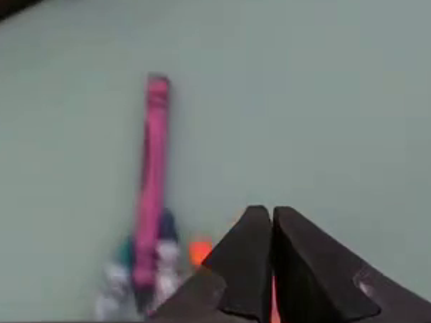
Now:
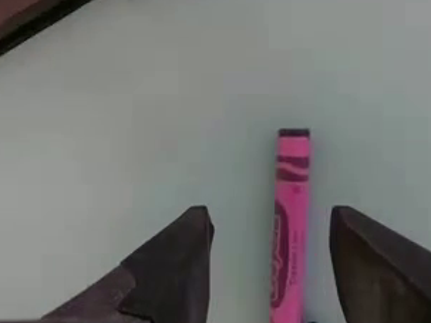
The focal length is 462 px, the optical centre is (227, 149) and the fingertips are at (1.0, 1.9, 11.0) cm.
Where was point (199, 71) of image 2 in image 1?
[99, 48]
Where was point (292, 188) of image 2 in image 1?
[156, 112]
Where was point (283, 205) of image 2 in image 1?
[150, 124]
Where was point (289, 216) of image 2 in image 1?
[153, 132]
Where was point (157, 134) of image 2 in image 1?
[67, 83]
